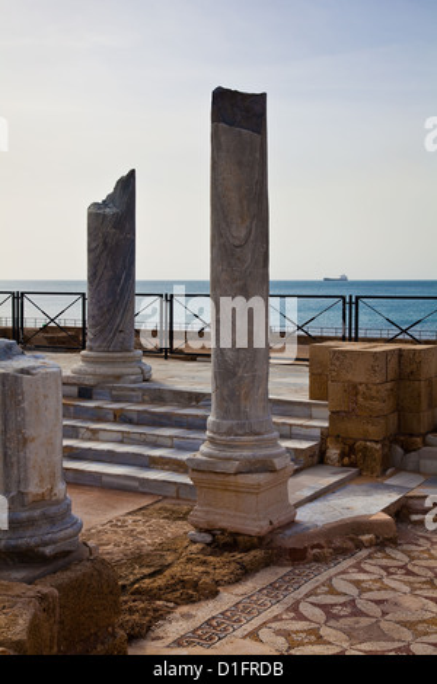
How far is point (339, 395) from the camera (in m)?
7.50
